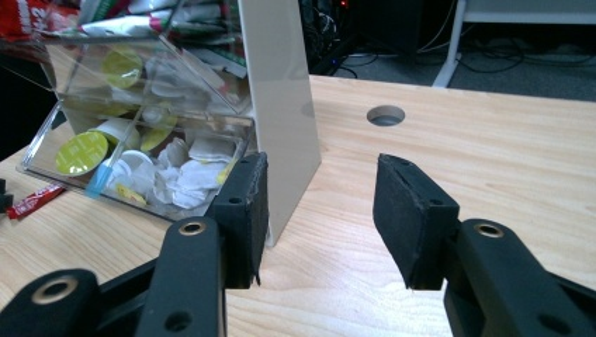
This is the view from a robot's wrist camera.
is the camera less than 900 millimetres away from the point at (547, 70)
no
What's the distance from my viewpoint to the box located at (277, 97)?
248 millimetres
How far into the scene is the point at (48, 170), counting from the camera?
311 millimetres
